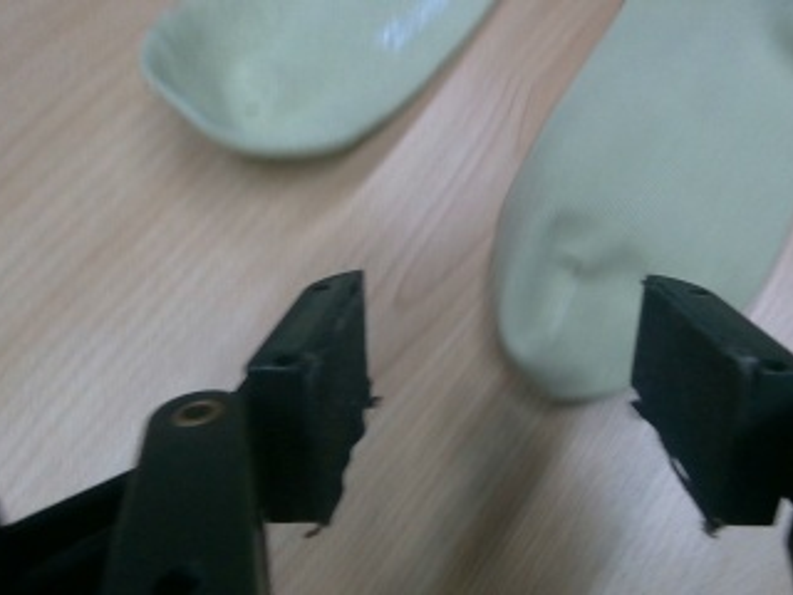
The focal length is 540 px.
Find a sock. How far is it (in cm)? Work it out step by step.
Position in the image: (675, 159)
Edges: (572, 83), (788, 228)
Apparent size = sqrt((788 - 572)^2 + (228 - 83)^2) = 260 px
Real size: about 7.5 cm
Distance = focal length * real size / apparent size = 540 * 7.5 / 260 = 15.6 cm
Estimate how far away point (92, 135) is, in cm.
16.3
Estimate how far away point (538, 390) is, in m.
0.134
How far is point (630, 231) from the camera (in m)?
0.142
